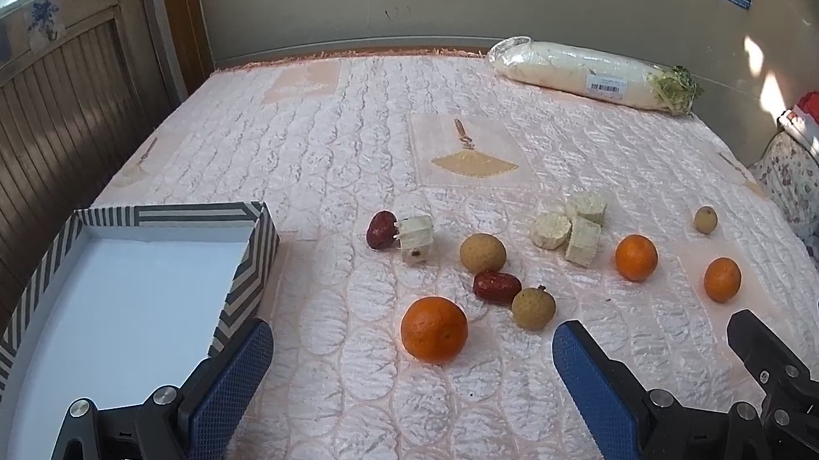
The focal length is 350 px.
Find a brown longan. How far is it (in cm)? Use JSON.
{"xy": [532, 309], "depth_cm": 17.7}
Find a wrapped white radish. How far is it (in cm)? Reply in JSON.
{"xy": [588, 73], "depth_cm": 38.3}
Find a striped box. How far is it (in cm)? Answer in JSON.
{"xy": [247, 258], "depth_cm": 18.3}
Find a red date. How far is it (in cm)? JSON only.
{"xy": [495, 286], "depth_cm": 19.2}
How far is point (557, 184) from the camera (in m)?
0.281
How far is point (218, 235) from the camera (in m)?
0.230
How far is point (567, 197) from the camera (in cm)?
27.0
